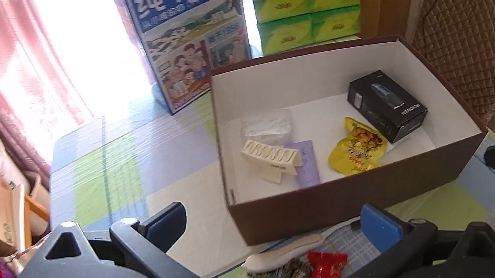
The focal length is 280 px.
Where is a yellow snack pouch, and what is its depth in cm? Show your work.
Position in the image: (357, 153)
Edge pixels: (338, 142), (378, 159)
Size in pixels = √((378 − 338)² + (159 − 142)²) = 43 px
Actual size ≈ 6.9 cm
Distance from the camera = focal length × actual size ÷ size in pixels = 280 × 6.9 ÷ 43 = 44.9 cm
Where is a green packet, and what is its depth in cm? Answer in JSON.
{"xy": [282, 0], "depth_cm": 55.8}
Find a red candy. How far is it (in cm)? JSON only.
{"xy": [328, 266], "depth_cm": 30.4}
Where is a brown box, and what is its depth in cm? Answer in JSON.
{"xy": [307, 81], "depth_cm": 48.7}
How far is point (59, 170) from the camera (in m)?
0.47
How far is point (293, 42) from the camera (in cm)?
63.5
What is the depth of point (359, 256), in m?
0.33
